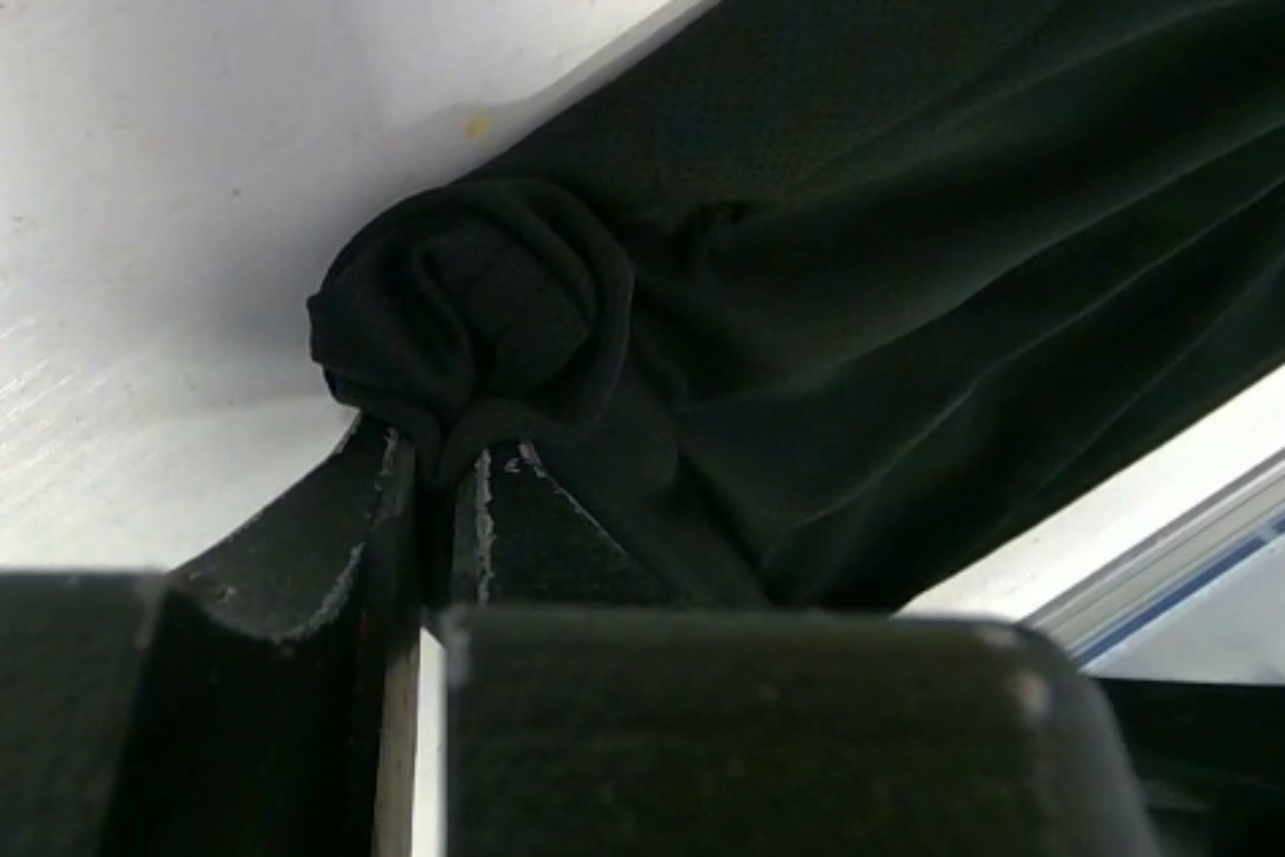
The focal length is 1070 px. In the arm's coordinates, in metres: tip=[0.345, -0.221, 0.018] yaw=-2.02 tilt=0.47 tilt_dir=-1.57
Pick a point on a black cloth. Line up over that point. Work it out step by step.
Black cloth: pixel (985, 191)
Going straight down, the gripper lands at: (434, 361)
Error right in the picture ≈ 0.091 m
Error up in the picture ≈ 0.011 m
Picture right, in the arm's axes = (cos(yaw), sin(yaw)) = (cos(-2.02), sin(-2.02)) = (-0.434, -0.901)
Picture up, in the arm's axes = (-sin(yaw), cos(yaw)) = (0.901, -0.434)
Move = error right × picture right + error up × picture up = 0.091 × (-0.434, -0.901) + 0.011 × (0.901, -0.434) = (-0.030, -0.087) m
Target = tip + move = (0.345, -0.221) + (-0.030, -0.087) = (0.315, -0.308) m
Length of the move = √((-0.030)² + (-0.087)²) = 0.092 m
Already lined up (within 0.02 m)? 0.092 ≥ 0.02, so no
